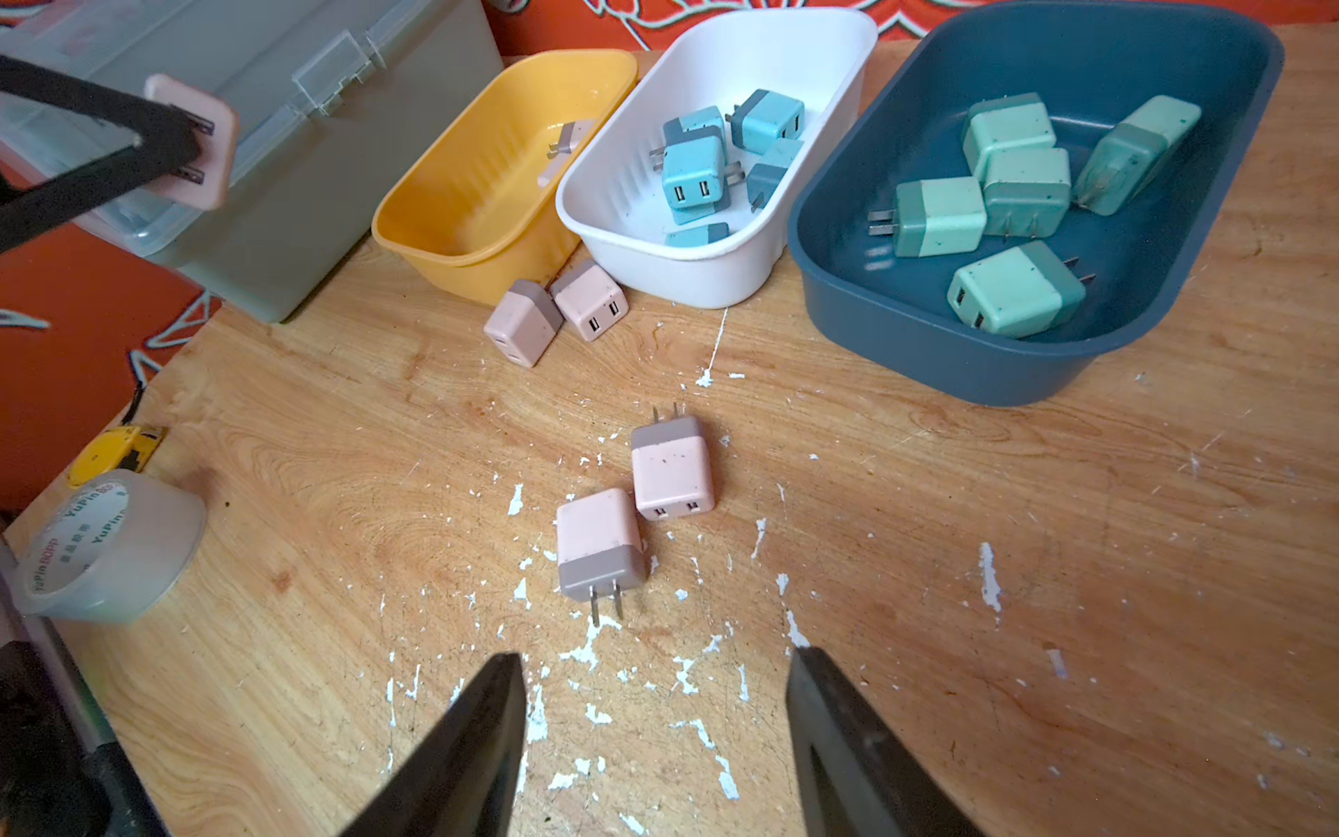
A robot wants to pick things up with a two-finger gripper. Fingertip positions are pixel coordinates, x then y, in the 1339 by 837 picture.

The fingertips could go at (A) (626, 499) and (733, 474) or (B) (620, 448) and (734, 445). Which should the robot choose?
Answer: B

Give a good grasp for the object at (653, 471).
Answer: [[622, 435], [714, 548]]

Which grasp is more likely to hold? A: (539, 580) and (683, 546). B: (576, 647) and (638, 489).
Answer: A

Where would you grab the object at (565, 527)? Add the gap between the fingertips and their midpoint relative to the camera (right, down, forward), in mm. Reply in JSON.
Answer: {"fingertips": [[555, 577], [665, 543]], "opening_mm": 64, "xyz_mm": [-25, 78, 257]}

